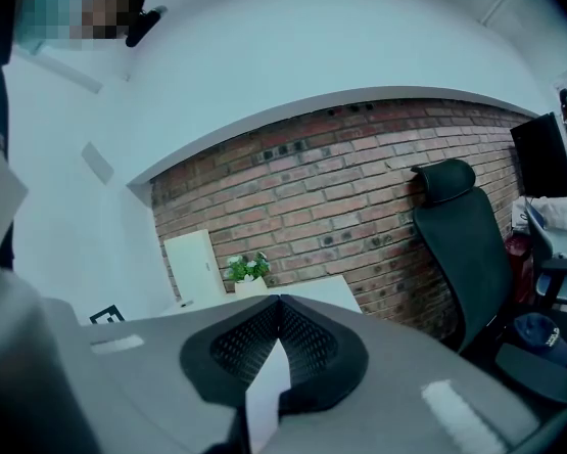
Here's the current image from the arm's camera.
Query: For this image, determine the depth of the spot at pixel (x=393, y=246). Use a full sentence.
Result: Judging by eye, the spot at pixel (x=393, y=246) is 22.6 inches from the camera.
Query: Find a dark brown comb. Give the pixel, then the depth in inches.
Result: There isn't a dark brown comb in this view.
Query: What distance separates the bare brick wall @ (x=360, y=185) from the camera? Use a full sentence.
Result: In camera coordinates, the bare brick wall @ (x=360, y=185) has a depth of 22.9 inches.
